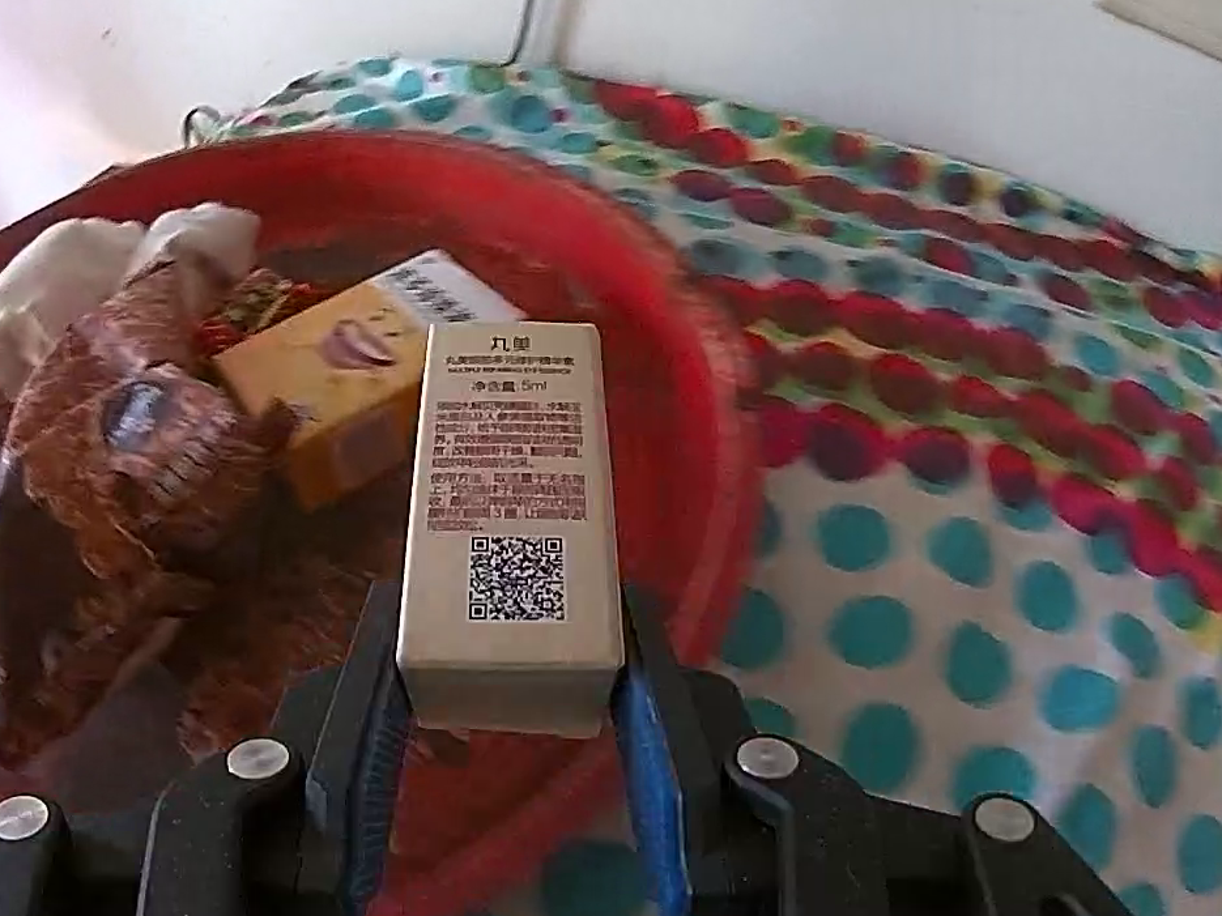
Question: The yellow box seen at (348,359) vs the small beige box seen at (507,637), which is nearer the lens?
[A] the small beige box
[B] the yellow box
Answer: A

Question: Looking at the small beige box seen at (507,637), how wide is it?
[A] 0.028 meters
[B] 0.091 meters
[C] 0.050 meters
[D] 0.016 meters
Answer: A

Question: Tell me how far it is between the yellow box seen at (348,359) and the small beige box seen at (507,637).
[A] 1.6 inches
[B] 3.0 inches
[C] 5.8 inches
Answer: C

